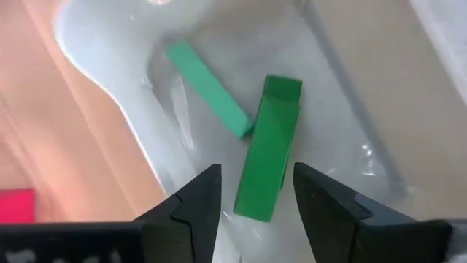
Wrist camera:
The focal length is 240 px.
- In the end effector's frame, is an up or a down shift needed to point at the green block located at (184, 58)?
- up
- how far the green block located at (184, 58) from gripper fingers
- roughly 9.1 cm
